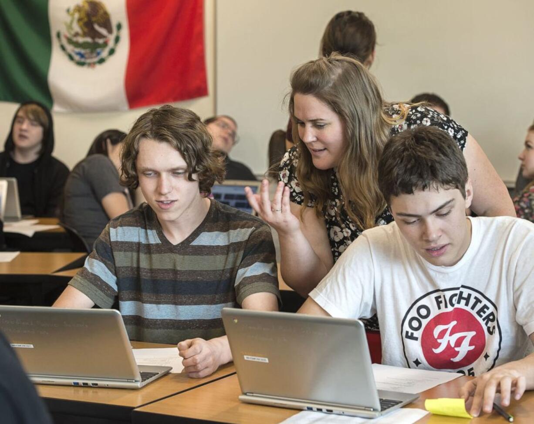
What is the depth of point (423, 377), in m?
2.71
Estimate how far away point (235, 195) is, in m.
5.28
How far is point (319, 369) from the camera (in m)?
2.50
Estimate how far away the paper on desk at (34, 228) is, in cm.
603.9
